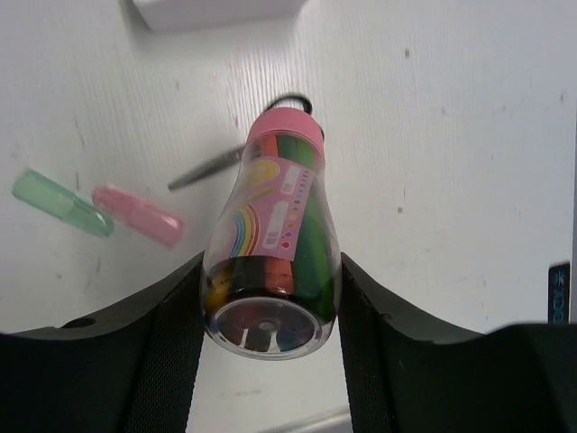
Prompt: If you measured from the camera, would the pink-capped bottle near <270, 230> or pixel <195, 167> be closer?
Response: The pink-capped bottle near <270, 230>.

Prompt: If you measured from the camera, would pixel <204, 75> or pixel <480, 66> be closer?
Response: Pixel <204, 75>.

Prompt: If you measured from the camera, would pixel <254, 228> or pixel <382, 212> be closer?
Response: Pixel <254, 228>.

Prompt: Give the depth of pixel <267, 54> relative to the camera. I need it in m.
Response: 0.333m.

